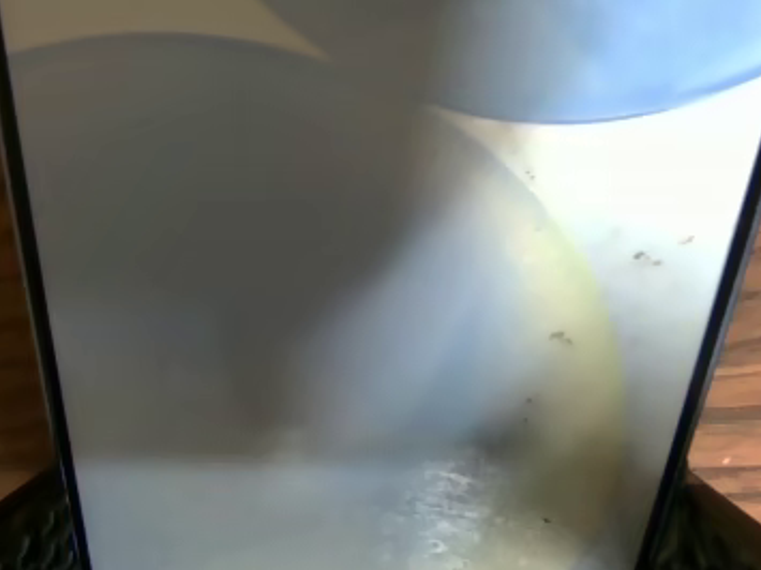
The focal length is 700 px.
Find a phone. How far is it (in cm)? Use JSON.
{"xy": [399, 99], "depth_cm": 6.4}
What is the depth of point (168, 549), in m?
0.089
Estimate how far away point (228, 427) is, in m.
0.080
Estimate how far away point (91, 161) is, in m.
0.068
